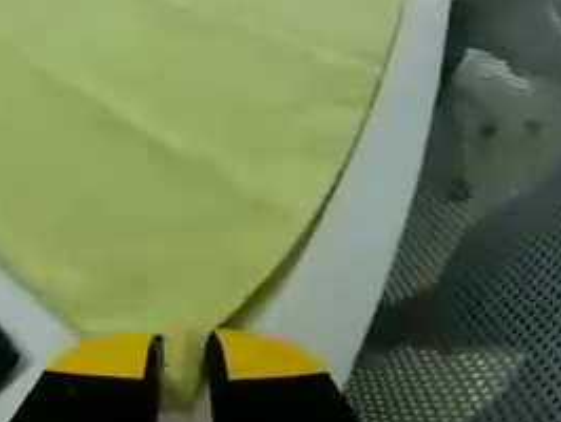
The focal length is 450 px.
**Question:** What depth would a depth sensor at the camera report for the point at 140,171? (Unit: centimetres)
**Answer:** 15.8

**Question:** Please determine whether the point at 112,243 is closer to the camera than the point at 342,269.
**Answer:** Yes.

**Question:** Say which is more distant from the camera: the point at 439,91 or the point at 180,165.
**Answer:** point at 439,91

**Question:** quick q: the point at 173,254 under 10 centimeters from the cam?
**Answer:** No.

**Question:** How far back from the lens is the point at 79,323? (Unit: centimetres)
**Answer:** 12.8

